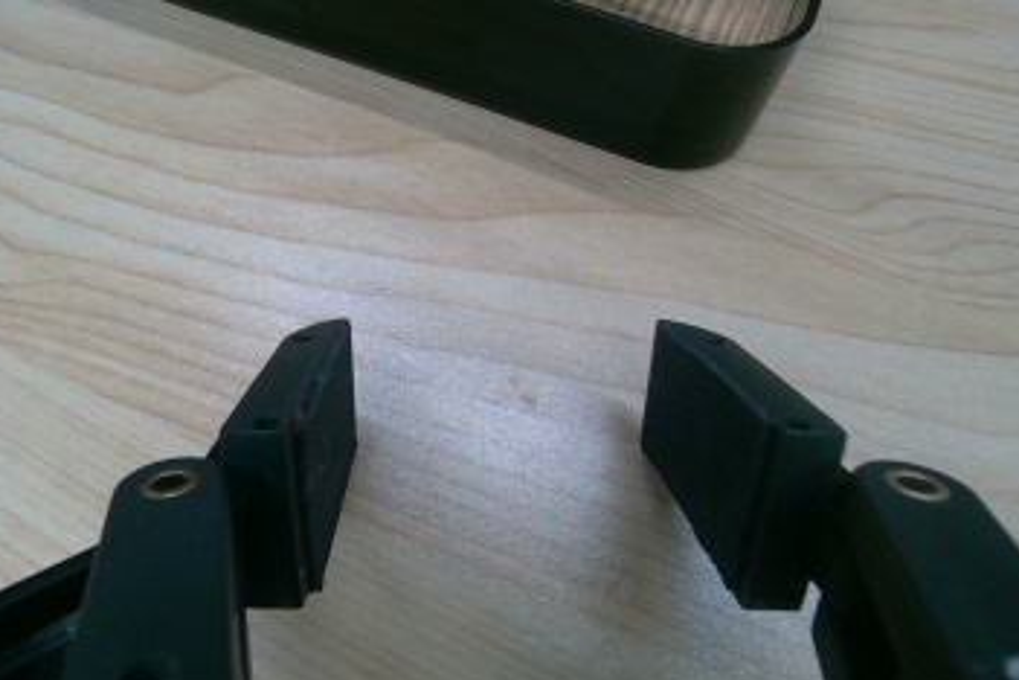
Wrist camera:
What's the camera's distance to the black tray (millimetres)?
126 mm.

